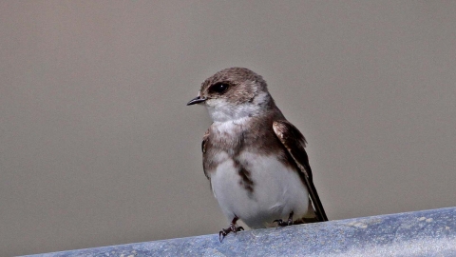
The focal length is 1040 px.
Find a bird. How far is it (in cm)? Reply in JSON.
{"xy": [254, 156], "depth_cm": 53.3}
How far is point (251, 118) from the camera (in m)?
0.55
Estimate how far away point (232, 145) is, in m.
0.54
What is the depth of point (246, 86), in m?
0.56
